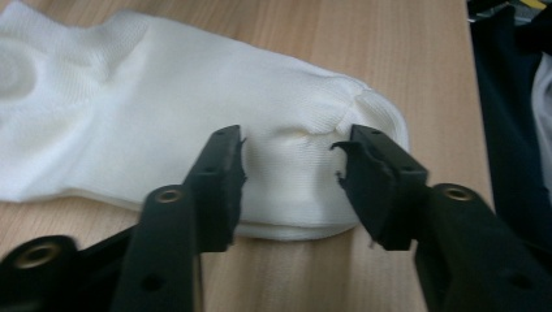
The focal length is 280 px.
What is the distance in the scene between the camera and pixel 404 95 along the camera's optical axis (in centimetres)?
13.3

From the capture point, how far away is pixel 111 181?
0.323ft

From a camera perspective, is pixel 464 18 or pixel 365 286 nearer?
pixel 365 286

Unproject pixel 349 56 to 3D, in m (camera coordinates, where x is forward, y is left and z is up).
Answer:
(0.141, -0.037, 0.050)

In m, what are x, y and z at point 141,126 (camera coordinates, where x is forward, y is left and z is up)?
(0.106, 0.051, 0.011)

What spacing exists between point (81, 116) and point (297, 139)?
82mm

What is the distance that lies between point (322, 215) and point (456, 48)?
0.121 meters

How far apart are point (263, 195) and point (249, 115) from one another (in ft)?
0.101

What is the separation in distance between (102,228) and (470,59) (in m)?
0.184

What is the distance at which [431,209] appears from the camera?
0.066 meters

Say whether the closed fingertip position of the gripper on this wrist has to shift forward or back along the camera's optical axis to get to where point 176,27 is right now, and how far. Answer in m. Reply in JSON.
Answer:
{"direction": "forward", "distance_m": 0.018}

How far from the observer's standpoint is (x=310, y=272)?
0.100 metres

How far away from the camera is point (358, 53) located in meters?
0.142

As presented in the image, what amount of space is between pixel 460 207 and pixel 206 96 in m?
0.090

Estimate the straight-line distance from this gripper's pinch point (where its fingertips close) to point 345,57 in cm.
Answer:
6.4

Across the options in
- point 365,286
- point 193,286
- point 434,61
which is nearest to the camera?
point 193,286

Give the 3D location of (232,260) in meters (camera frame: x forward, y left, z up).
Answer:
(0.101, 0.016, -0.037)

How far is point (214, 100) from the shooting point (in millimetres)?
110

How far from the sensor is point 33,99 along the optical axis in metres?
0.106

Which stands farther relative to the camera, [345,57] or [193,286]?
[345,57]

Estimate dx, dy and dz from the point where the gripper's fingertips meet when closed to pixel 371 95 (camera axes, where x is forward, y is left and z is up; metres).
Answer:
(0.004, -0.029, 0.027)

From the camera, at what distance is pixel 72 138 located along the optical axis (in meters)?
0.103

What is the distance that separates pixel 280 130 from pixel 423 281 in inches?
2.49

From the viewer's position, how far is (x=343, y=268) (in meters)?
0.101

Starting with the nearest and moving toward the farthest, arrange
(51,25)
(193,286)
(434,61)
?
1. (193,286)
2. (51,25)
3. (434,61)

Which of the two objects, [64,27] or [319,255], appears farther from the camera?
[64,27]

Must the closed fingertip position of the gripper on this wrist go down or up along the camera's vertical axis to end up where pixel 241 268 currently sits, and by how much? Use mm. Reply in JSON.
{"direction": "down", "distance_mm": 38}
